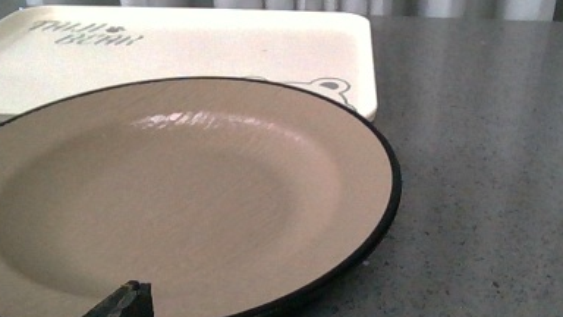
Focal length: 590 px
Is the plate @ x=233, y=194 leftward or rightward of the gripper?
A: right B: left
B
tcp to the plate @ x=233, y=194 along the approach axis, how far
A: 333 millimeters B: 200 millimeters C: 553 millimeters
B
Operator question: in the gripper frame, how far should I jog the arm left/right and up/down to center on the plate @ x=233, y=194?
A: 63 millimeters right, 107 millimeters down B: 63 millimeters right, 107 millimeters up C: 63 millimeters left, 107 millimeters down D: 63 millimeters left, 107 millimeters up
C
